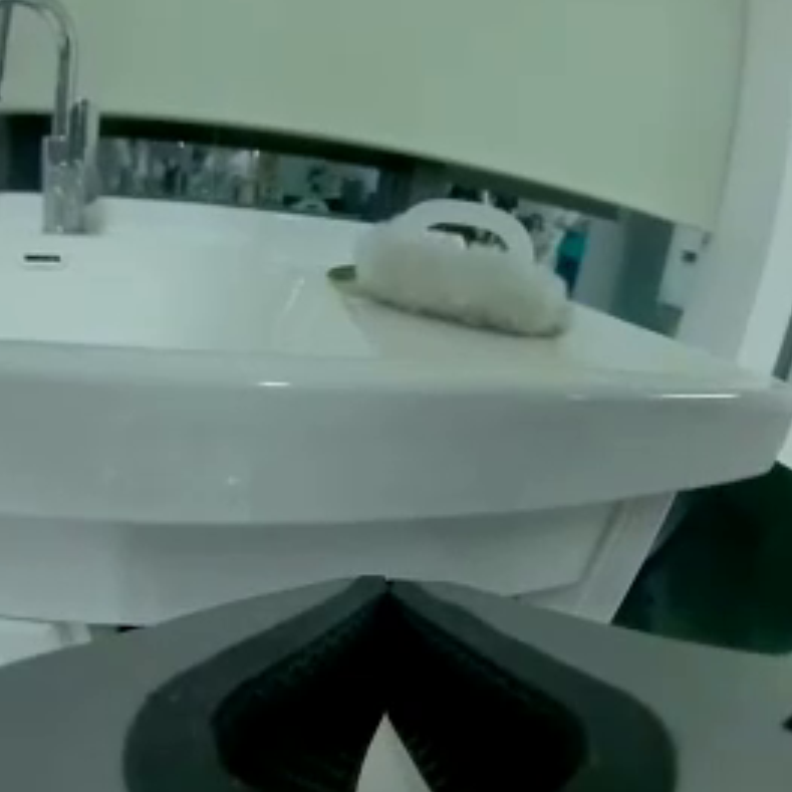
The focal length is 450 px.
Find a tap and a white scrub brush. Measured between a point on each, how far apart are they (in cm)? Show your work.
Tap: pixel (64, 170), depth ≈ 40.1 cm
White scrub brush: pixel (459, 272), depth ≈ 34.0 cm
Offset in the image plane ≈ 41.1 cm
Depth offset = 40.1 − 34.0 = 6.1 cm
Total distance = √(offset in the image plane² + depth offset²) = √(41.1² + 6.1²) = 41.6 cm
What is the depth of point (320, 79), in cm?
67.7
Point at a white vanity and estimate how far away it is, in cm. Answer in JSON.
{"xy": [106, 450], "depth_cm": 11.4}
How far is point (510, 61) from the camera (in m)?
0.736
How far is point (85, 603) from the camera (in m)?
0.166
